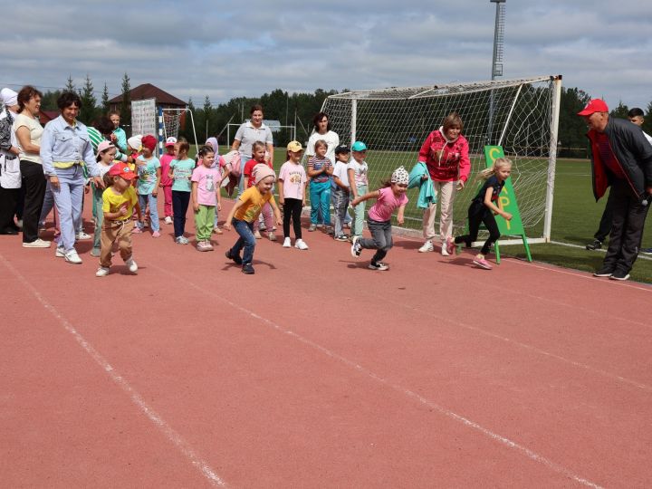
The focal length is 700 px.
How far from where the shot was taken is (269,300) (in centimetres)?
757

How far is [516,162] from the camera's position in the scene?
15688mm

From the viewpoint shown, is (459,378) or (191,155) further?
(191,155)

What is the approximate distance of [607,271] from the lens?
9.40m

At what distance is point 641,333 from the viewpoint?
6.71 meters

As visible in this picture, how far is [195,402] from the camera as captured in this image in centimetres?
469

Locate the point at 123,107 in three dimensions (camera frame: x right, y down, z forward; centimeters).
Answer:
(-2066, -1400, 7119)

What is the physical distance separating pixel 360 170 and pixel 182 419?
8.10 meters

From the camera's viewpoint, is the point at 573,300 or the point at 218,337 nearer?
the point at 218,337

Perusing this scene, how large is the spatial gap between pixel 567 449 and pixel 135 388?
2895 mm

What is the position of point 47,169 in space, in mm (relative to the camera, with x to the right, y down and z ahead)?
(-3552, -953, 8898)

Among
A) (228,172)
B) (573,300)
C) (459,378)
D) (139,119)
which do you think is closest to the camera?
(459,378)

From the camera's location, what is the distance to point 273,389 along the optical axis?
4945mm

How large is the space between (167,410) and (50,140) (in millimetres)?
5645

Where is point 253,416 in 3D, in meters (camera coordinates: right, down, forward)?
(-0.47, 1.10, 4.48)

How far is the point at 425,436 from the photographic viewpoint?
4.27 metres

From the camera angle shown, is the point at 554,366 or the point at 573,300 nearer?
the point at 554,366

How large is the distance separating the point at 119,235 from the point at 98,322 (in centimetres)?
226

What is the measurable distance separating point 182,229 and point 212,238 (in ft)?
2.30

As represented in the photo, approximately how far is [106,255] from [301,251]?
336cm

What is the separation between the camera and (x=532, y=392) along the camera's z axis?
16.6ft

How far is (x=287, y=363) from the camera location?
5504 mm

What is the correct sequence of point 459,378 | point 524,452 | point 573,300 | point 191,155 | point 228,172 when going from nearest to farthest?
point 524,452 < point 459,378 < point 573,300 < point 228,172 < point 191,155
